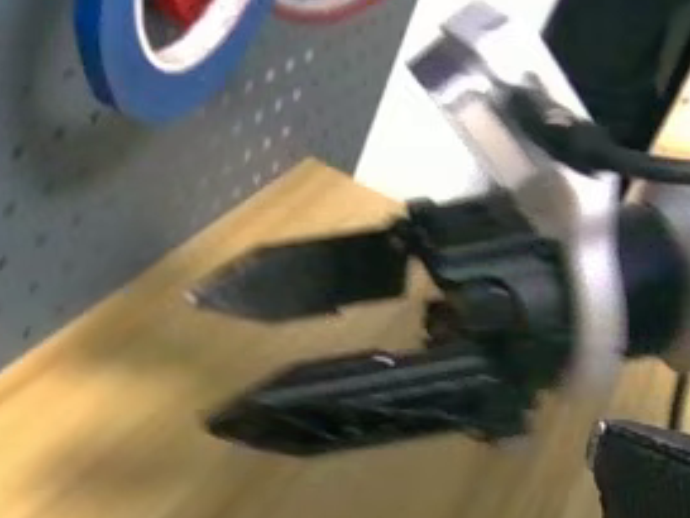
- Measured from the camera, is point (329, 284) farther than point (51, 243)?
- Nope.
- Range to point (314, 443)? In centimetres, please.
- 30.7 centimeters.
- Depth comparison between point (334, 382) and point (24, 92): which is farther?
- Point (24, 92).
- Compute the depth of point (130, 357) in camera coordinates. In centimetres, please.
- 44.8 centimeters.
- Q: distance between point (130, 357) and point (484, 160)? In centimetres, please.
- 21.7 centimeters.
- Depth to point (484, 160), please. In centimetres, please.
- 29.5 centimeters.
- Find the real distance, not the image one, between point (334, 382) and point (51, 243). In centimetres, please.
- 19.5 centimeters.
